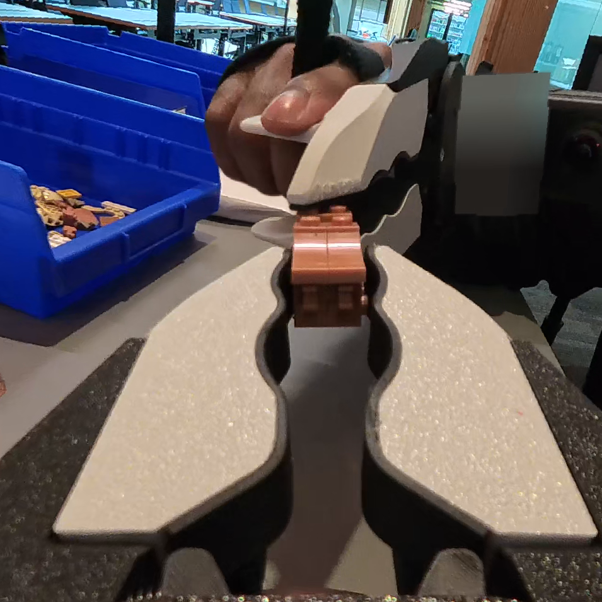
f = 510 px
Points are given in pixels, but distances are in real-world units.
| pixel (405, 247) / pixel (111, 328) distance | 21.8 centimeters. |
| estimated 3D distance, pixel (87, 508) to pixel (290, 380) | 25.6 centimeters. |
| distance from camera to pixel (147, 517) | 6.5 centimeters. |
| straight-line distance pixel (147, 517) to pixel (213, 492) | 0.8 centimeters. |
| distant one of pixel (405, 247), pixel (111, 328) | Pixel (111, 328). |
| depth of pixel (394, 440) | 7.4 centimeters. |
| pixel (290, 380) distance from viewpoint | 32.1 centimeters. |
